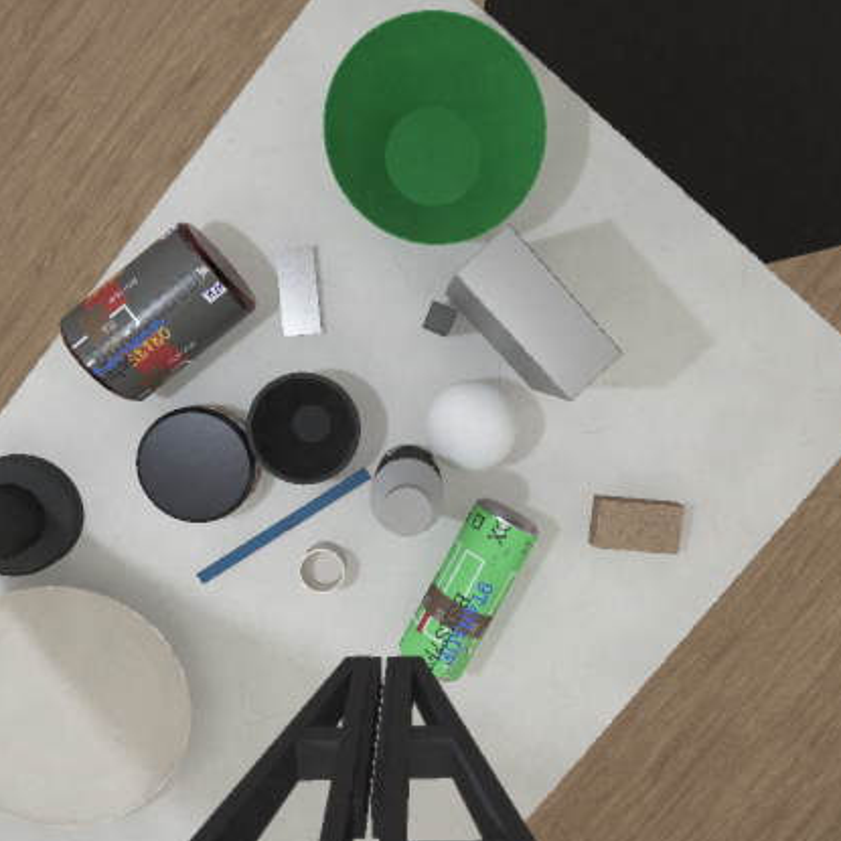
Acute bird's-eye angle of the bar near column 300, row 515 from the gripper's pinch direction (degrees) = 32
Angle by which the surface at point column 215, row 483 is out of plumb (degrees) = 90
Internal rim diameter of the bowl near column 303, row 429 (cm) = 7.3
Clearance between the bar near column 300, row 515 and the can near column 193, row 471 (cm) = 2.7
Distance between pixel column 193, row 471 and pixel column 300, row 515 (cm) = 8.7
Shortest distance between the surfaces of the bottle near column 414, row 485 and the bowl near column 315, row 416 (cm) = 1.9
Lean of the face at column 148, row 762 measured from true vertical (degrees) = 67
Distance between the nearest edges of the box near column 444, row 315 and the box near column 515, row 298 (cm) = 0.5
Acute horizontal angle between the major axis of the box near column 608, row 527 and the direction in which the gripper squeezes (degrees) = 6
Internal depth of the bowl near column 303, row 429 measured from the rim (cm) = 3.9
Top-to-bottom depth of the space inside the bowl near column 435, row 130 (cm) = 6.3
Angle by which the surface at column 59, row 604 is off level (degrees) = 23
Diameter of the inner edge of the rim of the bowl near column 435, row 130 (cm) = 14.1
